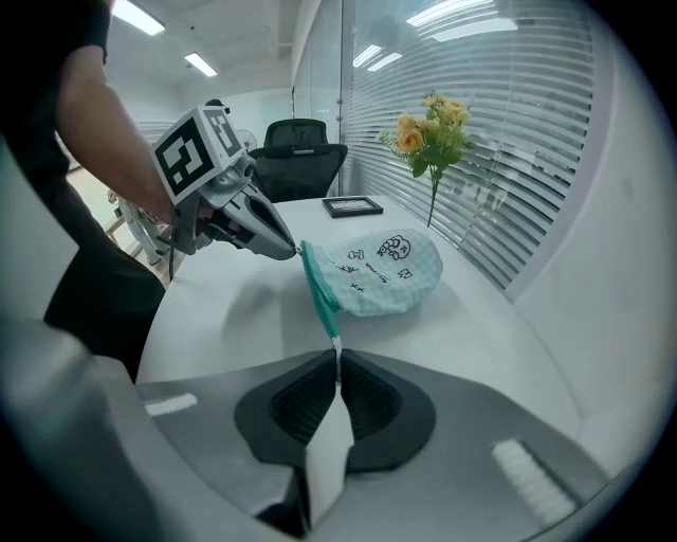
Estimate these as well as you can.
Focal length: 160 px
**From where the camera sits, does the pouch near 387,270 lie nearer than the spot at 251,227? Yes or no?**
no

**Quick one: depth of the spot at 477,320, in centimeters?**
The spot at 477,320 is at a depth of 19.8 centimeters.

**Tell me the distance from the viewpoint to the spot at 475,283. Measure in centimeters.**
The z-distance from the camera to the spot at 475,283 is 25.9 centimeters.

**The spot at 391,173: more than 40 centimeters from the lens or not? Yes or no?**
yes

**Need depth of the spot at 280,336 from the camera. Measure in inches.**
From the lens, the spot at 280,336 is about 7.1 inches away.

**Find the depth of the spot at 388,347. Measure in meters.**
The spot at 388,347 is at a depth of 0.175 meters.

